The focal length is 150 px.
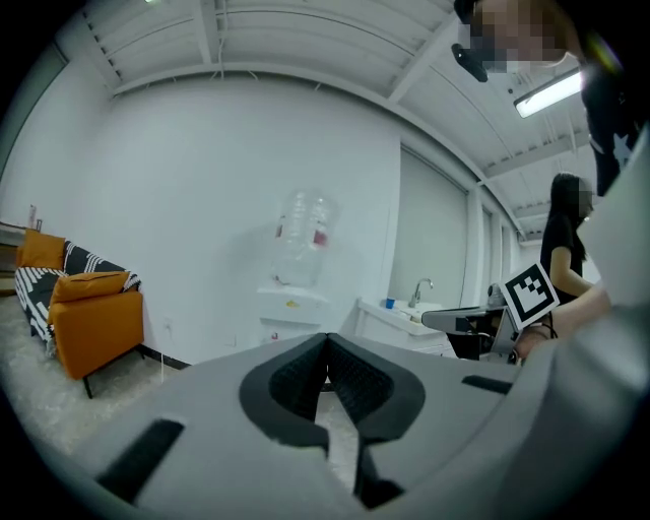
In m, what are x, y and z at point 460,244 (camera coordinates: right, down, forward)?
(1.901, -0.209, 1.746)

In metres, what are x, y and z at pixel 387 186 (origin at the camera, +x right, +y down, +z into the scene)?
(0.542, -0.638, 1.216)

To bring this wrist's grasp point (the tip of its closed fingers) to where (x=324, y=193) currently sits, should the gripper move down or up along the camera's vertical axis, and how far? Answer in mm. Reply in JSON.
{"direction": "up", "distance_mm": 368}

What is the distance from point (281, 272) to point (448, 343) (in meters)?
1.054

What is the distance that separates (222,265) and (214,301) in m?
0.237

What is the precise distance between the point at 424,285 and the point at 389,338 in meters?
1.007

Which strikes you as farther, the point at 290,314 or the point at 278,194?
the point at 278,194

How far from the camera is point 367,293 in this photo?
111.2cm

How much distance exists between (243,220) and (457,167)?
2.761m

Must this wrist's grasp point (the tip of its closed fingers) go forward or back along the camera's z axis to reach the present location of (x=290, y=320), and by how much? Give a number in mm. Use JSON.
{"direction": "forward", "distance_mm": 461}

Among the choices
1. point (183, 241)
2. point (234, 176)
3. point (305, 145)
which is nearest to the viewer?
point (183, 241)

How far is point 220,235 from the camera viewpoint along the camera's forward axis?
0.868 metres

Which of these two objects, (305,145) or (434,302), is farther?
(434,302)

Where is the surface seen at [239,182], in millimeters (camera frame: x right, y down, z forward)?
(-590, -526, 904)

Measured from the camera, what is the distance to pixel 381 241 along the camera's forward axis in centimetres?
116.7

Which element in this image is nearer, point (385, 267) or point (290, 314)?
point (290, 314)

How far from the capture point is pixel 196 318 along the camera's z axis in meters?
0.797

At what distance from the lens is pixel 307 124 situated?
104.3cm

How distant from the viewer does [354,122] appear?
1164mm

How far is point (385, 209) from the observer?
1.193 metres

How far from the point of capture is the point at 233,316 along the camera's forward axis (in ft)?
2.836

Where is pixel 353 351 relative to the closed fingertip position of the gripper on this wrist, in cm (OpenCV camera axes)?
(0.8, 0.0, -3.0)

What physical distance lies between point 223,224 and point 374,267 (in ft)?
3.607

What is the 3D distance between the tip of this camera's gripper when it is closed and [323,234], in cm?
59.2

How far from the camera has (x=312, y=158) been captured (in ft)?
3.420

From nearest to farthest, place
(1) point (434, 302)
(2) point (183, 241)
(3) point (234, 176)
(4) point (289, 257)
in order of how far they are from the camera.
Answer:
1. (4) point (289, 257)
2. (2) point (183, 241)
3. (3) point (234, 176)
4. (1) point (434, 302)

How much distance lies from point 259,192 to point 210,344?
42.79 inches
